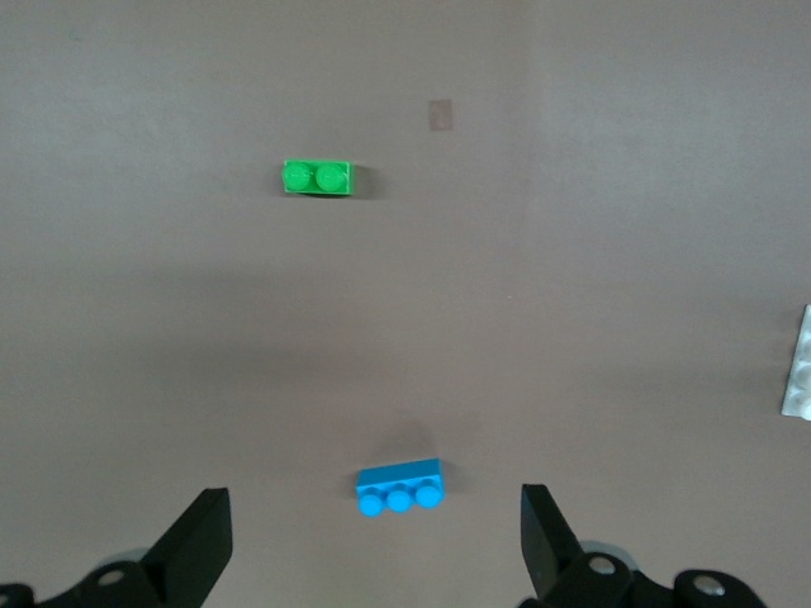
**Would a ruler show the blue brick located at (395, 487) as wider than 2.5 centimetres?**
yes

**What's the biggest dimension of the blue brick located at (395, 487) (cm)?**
9.4

